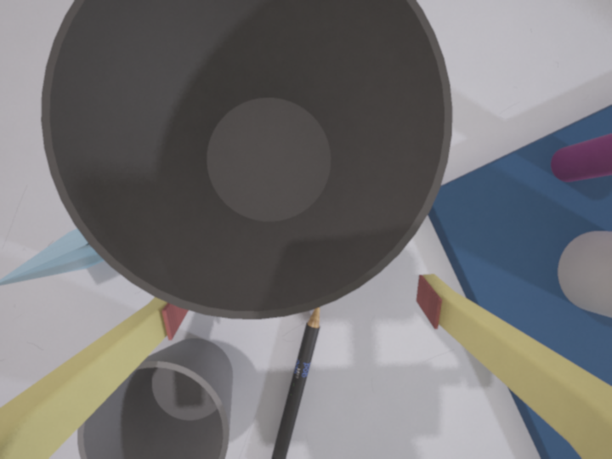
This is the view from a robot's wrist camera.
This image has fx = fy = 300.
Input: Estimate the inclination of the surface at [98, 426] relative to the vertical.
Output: 10°
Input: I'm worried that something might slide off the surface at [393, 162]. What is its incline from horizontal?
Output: 67°
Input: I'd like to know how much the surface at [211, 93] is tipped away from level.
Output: 58°
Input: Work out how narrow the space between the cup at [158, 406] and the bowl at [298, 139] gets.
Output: 3.5 cm
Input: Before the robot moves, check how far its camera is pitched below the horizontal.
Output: 88°
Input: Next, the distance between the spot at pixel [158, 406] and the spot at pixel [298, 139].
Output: 16.6 cm
